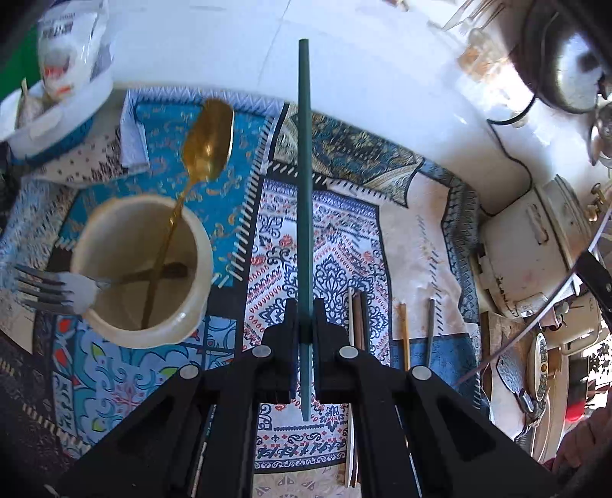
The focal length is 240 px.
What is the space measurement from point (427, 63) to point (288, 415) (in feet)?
1.382

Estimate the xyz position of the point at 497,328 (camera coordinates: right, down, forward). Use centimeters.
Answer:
(36.8, 15.6, 32.1)

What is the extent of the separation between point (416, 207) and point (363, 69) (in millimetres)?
248

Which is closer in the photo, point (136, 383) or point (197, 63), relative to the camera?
point (136, 383)

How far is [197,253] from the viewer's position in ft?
0.390

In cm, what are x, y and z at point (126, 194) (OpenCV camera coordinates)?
(-19.6, -5.7, 19.7)

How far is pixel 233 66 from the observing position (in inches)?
8.90

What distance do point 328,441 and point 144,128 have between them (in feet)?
1.386

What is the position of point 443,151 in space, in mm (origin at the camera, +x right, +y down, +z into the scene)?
(230, -161, 325)

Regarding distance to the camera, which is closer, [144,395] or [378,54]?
[144,395]

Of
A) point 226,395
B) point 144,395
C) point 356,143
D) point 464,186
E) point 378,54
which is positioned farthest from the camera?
point 464,186

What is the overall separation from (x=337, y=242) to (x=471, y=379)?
0.301m

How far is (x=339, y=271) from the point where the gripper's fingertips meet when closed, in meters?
0.135

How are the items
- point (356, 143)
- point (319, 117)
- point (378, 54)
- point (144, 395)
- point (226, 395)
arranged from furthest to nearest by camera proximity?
point (356, 143), point (319, 117), point (378, 54), point (144, 395), point (226, 395)

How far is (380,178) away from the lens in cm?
36.7

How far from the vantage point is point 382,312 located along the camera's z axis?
0.256 m

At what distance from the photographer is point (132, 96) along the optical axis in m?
0.199

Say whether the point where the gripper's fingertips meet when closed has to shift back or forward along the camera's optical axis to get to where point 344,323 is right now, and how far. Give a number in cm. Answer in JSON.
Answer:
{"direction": "forward", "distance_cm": 10.4}

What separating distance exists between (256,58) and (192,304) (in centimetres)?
28.6

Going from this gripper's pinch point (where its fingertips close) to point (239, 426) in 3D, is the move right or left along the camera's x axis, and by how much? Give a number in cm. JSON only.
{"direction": "left", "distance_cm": 1.7}

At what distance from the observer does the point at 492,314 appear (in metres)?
0.331

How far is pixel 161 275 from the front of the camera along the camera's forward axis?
176mm

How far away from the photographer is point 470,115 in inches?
9.91

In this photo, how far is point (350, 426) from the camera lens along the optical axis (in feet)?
0.593

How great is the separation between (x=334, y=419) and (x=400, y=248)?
0.235 m

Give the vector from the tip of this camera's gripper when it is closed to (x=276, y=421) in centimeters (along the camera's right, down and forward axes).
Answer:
(-2.6, 12.0, 3.5)

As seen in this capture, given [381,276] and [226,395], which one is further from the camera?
[381,276]
